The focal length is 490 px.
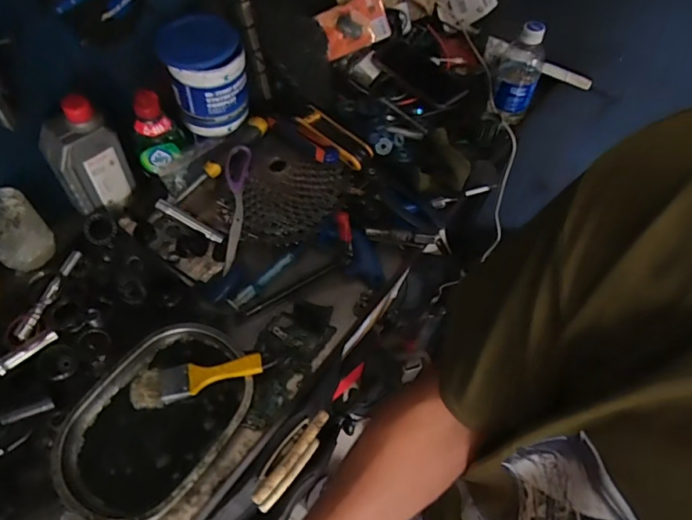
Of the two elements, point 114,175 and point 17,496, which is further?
point 114,175

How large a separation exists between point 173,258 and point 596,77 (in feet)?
2.477

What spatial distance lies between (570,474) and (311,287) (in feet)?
1.395

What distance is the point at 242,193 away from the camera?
2.226 feet

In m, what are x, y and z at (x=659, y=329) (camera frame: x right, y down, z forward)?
(0.125, 0.028, 0.199)

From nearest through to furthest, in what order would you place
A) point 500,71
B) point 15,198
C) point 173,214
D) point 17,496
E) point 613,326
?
point 613,326, point 17,496, point 15,198, point 173,214, point 500,71

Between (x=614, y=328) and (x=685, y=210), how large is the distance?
57 mm

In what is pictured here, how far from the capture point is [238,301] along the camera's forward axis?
0.618 metres

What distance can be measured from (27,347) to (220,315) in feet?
0.723

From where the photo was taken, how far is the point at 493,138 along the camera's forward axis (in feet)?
2.621

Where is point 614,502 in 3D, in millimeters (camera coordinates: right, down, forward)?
(122, 110, 227)

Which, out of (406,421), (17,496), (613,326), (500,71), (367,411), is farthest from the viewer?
(367,411)

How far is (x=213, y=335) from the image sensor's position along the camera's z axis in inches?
22.92

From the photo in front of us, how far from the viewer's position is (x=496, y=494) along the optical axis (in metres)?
0.381

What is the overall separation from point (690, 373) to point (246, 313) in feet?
1.657

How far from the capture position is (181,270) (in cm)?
64.9

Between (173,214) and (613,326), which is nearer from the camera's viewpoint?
(613,326)

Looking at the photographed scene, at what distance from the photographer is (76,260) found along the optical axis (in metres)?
0.629

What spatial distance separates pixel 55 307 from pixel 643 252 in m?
0.614

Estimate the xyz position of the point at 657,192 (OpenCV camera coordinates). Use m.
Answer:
(0.123, -0.027, 0.197)

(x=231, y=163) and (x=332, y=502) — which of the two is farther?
(x=231, y=163)

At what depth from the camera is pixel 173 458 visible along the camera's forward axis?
52.0 cm

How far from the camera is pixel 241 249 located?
0.662 m
